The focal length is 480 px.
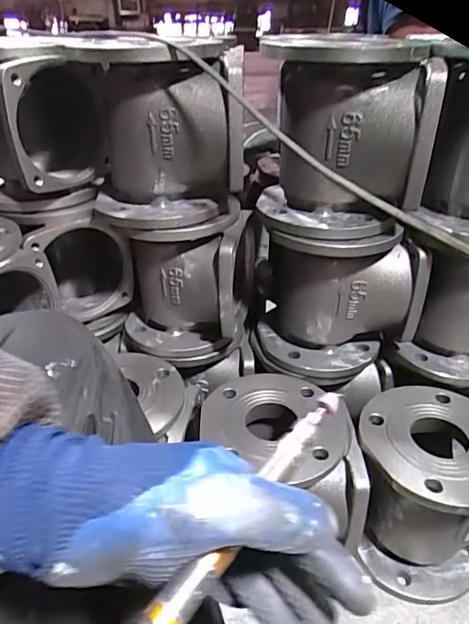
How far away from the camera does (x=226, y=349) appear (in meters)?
0.707

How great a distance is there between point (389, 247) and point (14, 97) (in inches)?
18.31

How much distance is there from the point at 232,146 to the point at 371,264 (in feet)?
0.721

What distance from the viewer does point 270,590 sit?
0.862 ft

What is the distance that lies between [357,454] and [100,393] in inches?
13.70

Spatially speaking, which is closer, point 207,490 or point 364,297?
point 207,490

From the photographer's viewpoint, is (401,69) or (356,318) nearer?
(401,69)

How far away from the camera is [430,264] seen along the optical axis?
575 millimetres

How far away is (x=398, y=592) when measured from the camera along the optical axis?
59.2 centimetres

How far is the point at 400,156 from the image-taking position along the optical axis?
50.0 centimetres

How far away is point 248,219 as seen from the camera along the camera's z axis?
658mm

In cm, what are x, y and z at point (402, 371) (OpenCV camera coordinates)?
(24.6, 8.7, 69.9)

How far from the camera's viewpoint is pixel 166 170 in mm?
565

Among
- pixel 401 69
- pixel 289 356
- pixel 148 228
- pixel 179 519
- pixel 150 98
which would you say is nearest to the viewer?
pixel 179 519

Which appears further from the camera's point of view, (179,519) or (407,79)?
(407,79)

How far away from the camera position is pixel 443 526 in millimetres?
561

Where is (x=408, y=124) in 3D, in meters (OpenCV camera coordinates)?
(0.175, -0.189, 0.476)

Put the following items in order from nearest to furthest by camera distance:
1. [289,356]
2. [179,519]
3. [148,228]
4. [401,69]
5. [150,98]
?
[179,519]
[401,69]
[150,98]
[148,228]
[289,356]

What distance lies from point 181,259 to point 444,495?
40.9 centimetres

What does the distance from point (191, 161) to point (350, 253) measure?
8.49 inches

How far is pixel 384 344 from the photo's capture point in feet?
2.329

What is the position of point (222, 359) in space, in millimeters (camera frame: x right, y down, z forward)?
(-18, 74, 732)

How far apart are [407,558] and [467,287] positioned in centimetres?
35.0
